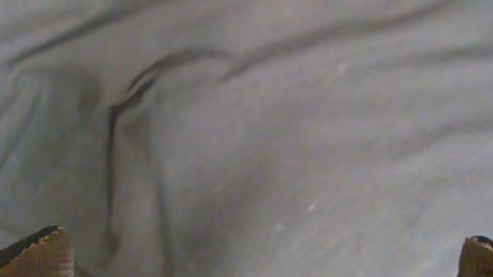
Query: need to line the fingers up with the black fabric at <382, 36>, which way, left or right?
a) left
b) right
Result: b) right
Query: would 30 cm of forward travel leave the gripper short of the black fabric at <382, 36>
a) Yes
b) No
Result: b) No
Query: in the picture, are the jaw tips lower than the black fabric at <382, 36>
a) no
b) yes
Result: b) yes
